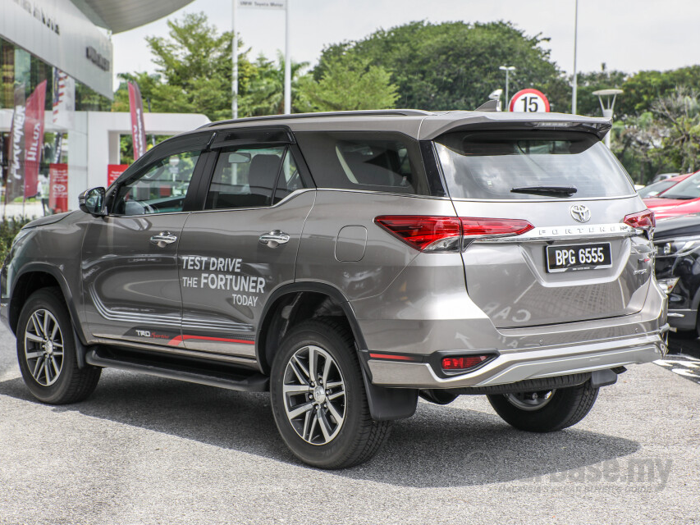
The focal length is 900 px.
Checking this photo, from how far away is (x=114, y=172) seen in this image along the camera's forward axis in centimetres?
2457

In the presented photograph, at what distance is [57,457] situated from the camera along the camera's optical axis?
4.86 m

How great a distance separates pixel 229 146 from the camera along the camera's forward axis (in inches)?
210

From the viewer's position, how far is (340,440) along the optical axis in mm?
4492

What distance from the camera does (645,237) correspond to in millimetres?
4783

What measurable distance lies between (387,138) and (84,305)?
262 cm

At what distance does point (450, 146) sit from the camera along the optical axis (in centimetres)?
432

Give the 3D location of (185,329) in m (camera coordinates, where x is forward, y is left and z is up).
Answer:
(5.30, 0.97, -0.40)

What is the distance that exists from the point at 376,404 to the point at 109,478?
1.40 meters

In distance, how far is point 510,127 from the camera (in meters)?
4.42

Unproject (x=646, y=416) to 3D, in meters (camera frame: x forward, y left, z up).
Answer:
(5.91, -1.94, -1.01)

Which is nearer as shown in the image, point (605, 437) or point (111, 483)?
point (111, 483)

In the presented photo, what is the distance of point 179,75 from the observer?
5478 cm

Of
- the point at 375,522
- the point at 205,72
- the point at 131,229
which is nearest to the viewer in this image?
the point at 375,522

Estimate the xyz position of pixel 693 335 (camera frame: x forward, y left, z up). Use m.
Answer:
(9.96, -3.79, -0.80)

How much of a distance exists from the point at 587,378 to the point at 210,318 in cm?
210

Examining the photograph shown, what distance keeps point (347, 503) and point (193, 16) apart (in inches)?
2090

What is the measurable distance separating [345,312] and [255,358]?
798mm

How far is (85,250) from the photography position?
5.96 metres

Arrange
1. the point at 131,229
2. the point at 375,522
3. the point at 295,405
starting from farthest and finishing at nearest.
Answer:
the point at 131,229, the point at 295,405, the point at 375,522

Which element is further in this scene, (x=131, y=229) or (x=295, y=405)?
(x=131, y=229)

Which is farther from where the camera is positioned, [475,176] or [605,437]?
[605,437]

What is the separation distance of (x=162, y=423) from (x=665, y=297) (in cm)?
315
